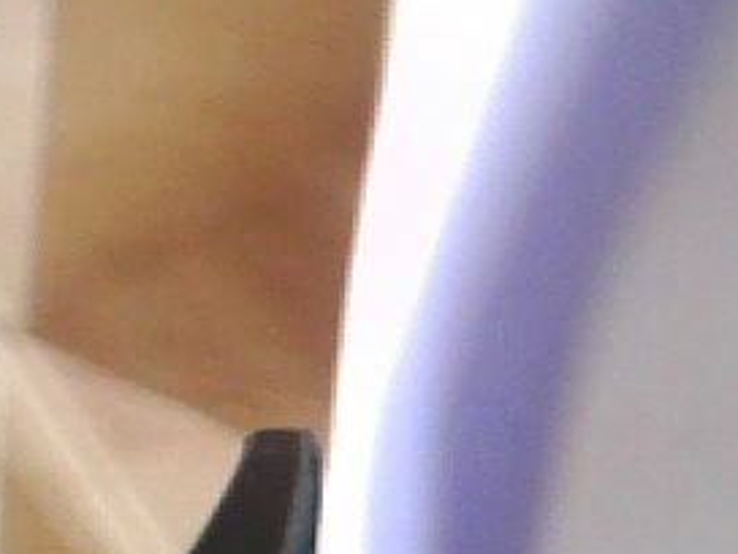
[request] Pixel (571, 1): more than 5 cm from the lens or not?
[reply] yes
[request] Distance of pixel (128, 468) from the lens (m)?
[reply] approx. 0.595 m
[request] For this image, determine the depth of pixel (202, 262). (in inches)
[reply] approx. 24.8 in
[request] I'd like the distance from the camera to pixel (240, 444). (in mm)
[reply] approx. 612 mm
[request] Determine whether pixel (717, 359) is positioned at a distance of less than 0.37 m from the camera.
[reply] yes
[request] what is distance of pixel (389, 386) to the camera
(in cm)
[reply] approx. 8.8 cm
